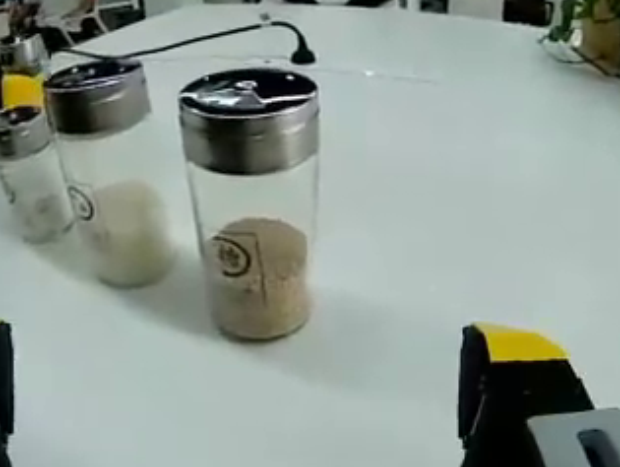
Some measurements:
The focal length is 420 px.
Q1. Report the depth value at pixel (164,221). Give it in centimeters.
A1. 22.6

Q2. In this picture, how far from the camera is pixel (432,28) (centimeters)?
A2. 80.3

Q3. Figure out whether pixel (99,341) or pixel (28,58) is nearer the camera.
A3. pixel (99,341)

Q4. Pixel (278,452) or pixel (493,38), which one's closer?
A4. pixel (278,452)

Q5. How far apart are pixel (432,28) and pixel (99,341) in real space, point to point (centimeters)?
A5. 87.3

Q6. Find the real distance, not the image one, between pixel (493,38) and pixel (164,221). Give it in centimeters.
A6. 81.7

